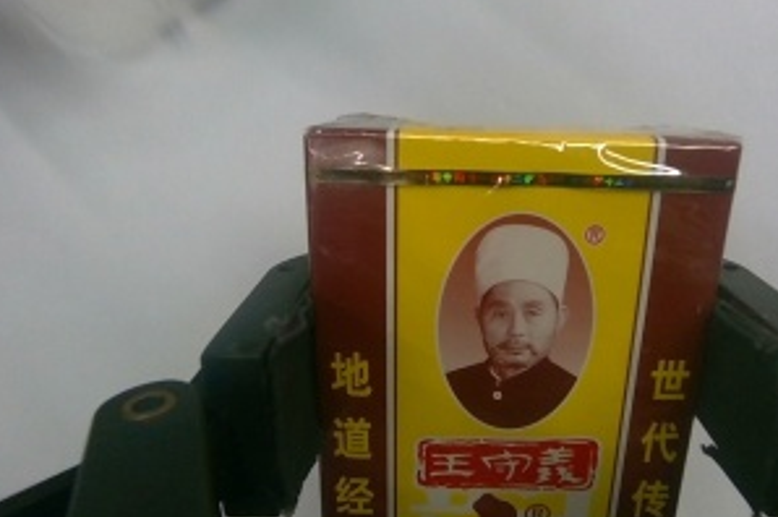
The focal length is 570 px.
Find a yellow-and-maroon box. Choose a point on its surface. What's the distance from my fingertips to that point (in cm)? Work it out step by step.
Where the fingertips would meet: at (495, 301), depth ≈ 11.2 cm
Yellow-and-maroon box: at (515, 246), depth ≈ 7.7 cm
Forward = object depth - fingertip depth = 7.7 - 11.2 = -3.5 cm
Right of the fingertips ≈ 0.0 cm
Down from the fingertips ≈ -1.0 cm
Distance = √(forward² + right² + down²) = √((-3.5)² + 0.0² + (-1.0)²) = 3.6 cm
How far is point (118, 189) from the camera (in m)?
0.184
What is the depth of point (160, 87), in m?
0.196
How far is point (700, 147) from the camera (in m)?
0.074
